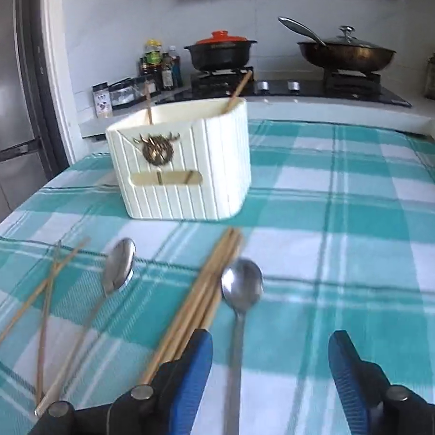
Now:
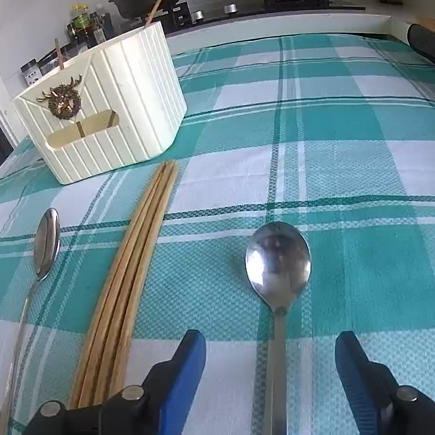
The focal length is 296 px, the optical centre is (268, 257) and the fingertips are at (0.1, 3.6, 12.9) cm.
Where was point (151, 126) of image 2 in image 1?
[227, 195]
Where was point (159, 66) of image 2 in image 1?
[241, 144]
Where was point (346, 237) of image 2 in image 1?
[369, 315]
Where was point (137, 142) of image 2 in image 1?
[212, 204]
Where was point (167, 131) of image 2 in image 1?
[237, 201]
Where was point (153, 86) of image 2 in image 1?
[236, 162]
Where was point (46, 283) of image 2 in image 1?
[113, 299]
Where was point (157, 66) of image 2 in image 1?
[240, 143]
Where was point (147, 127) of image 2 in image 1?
[223, 195]
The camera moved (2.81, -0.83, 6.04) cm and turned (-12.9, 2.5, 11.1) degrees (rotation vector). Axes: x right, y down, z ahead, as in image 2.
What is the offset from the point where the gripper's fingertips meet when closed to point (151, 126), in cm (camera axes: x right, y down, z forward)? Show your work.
Same point in image 1: (227, 195)
Lens distortion: too large to triangulate
Estimated depth: about 23.9 cm
Right of the camera: about -10.8 cm
Down from the camera: about -12.1 cm
From the fingertips = (right, down, depth) - fingertips = (-10.8, -12.1, 23.9) - (0.1, 3.6, 12.9) = (-10.9, -15.7, 11.0) cm
Between the fingers? no
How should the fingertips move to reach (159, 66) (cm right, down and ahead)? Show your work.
Same point in image 1: (241, 144)
Lens distortion: too large to triangulate
Estimated depth: about 23.0 cm
Right of the camera: about -10.7 cm
Down from the camera: about -18.6 cm
From the fingertips = (right, down, depth) - fingertips = (-10.7, -18.6, 23.0) - (0.1, 3.6, 12.9) = (-10.8, -22.2, 10.1) cm
Between the fingers? no
